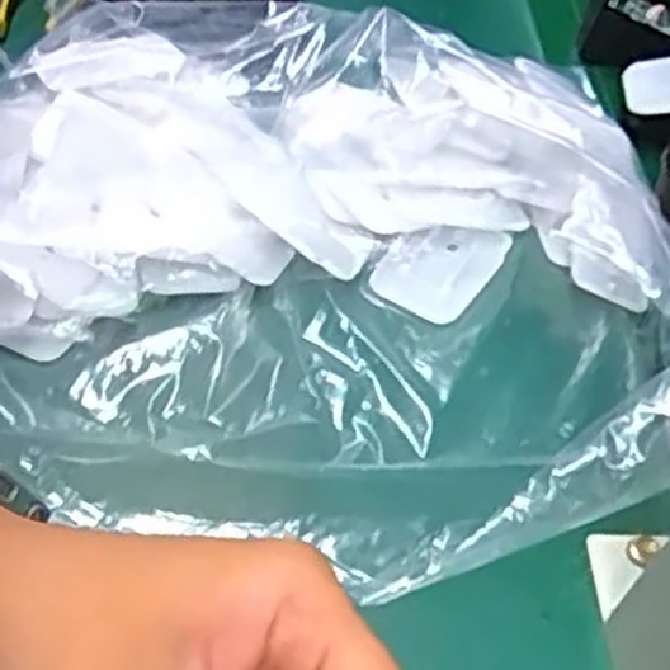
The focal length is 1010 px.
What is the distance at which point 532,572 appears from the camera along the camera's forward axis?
366 millimetres

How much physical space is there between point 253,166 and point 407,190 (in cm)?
7.0

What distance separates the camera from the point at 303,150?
0.465 m

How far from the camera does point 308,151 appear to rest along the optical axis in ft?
1.526

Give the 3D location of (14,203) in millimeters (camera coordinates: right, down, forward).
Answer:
(-130, -53, 402)

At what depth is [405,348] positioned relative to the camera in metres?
0.424

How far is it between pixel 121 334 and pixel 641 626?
219 mm

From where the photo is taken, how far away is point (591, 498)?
35.6 centimetres

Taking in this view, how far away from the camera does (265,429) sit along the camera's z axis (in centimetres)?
38.6

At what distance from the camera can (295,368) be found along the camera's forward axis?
40.7 cm

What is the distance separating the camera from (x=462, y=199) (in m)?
0.468

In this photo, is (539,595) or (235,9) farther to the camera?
(235,9)

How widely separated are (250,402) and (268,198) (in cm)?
9.8

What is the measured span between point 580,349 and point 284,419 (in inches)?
5.30

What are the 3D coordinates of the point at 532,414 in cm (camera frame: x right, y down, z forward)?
(7.8, 3.2, 41.0)

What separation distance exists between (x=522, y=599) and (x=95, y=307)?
0.639 feet

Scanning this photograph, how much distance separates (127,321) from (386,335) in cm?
10.8

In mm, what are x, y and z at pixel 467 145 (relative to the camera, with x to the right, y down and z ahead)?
(59, -85, 467)

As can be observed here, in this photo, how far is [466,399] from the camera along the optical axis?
0.412m

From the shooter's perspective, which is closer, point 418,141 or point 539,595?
point 539,595
